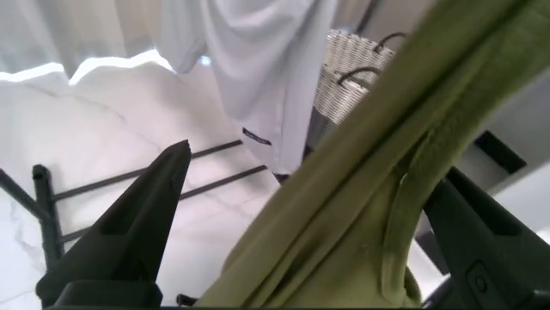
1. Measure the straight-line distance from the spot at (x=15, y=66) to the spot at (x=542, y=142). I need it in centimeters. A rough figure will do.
The distance is about 218 centimeters.
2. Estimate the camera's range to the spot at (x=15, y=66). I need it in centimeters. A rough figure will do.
105 centimeters.
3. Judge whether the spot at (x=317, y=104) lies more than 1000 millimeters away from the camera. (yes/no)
no
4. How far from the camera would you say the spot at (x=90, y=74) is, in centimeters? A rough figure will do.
Maybe 116 centimeters.
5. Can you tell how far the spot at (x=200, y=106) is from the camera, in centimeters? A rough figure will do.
The depth is 119 centimeters.
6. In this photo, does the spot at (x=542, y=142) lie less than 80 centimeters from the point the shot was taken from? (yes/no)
no
